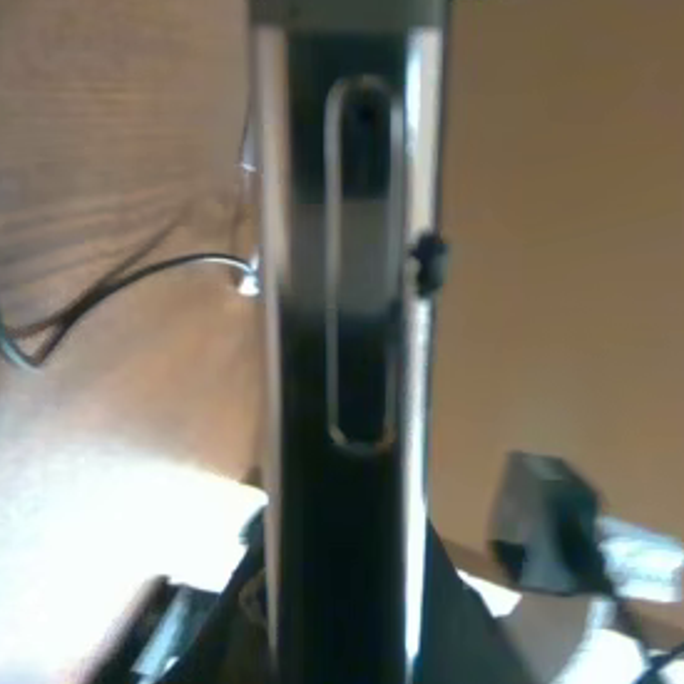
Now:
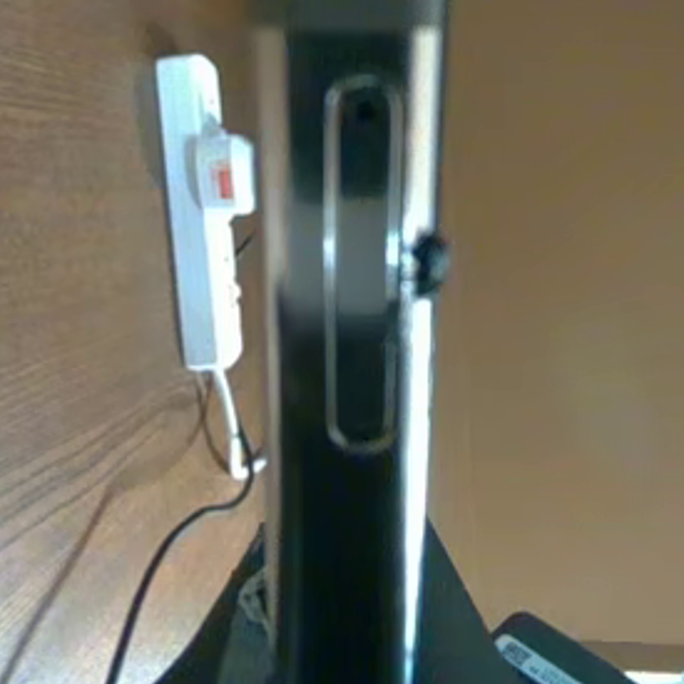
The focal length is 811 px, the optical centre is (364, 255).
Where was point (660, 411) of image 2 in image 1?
[644, 375]
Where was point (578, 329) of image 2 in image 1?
[600, 270]
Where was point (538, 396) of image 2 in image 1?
[535, 320]
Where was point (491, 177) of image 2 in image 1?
[577, 89]
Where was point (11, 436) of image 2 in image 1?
[86, 159]
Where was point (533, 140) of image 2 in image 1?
[634, 68]
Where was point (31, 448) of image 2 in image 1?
[98, 181]
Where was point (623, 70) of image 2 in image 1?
out of view
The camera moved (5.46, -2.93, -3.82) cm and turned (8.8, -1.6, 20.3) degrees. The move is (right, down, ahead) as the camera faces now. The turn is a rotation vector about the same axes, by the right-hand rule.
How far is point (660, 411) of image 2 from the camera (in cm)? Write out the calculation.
Same point in image 1: (644, 375)
Lens distortion: small
Corrected for the turn = (644, 375) rotated by (-8.8, 1.6, -20.3) degrees = (724, 391)
Disparity in x = 724 − 660 = 64 px
Pixels from centre = 724 − 364 = 360 px
Depth = (focal length × move right − pixels from centre × move ahead) / disparity = (811 × 5.46 − 360 × (-3.82)) / 64 = (4428.06 − (-1375.2)) / 64 = 5803.26 / 64 = 90.7 cm
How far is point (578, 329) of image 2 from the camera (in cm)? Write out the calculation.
Same point in image 1: (600, 270)
Lens distortion: small
Corrected for the turn = (600, 270) rotated by (-8.8, 1.6, -20.3) degrees = (638, 305)
Disparity in x = 638 − 578 = 60 px
Pixels from centre = 638 − 364 = 274 px
Depth = (focal length × move right − pixels from centre × move ahead) / disparity = (811 × 5.46 − 274 × (-3.82)) / 60 = (4428.06 − (-1046.68)) / 60 = 5474.74 / 60 = 91.2 cm
